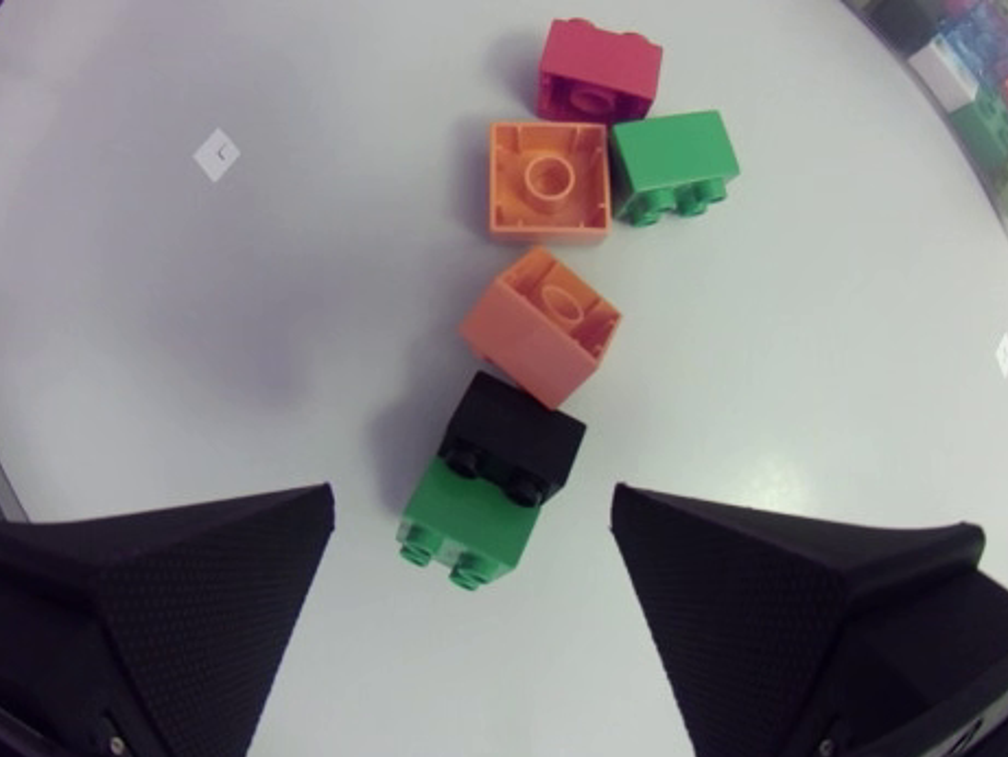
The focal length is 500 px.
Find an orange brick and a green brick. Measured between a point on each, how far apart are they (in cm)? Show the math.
Orange brick: pixel (538, 324), depth ≈ 11.4 cm
Green brick: pixel (466, 528), depth ≈ 11.9 cm
Difference across the image ≈ 5.2 cm
Depth difference = 11.9 − 11.4 = 0.5 cm
Distance = √(difference across the image² + depth difference²) = √(5.2² + 0.5²) = 5.2 cm
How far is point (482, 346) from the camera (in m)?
0.123
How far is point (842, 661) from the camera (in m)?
0.035
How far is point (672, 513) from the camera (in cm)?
8.0
